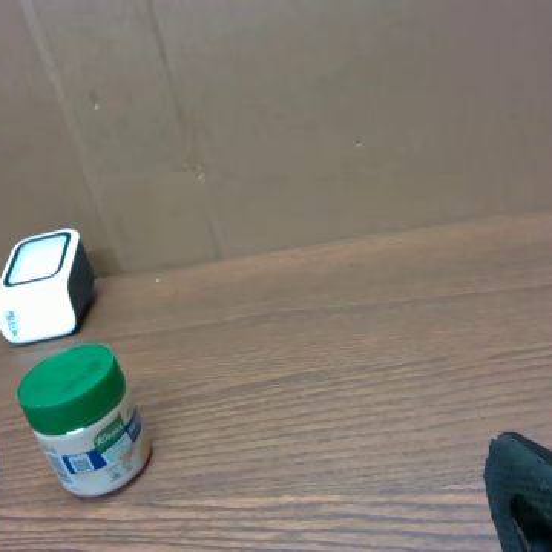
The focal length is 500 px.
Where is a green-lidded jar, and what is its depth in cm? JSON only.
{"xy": [75, 397], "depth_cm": 30.2}
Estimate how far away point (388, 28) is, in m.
0.510
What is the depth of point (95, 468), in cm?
32.2
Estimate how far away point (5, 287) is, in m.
0.558
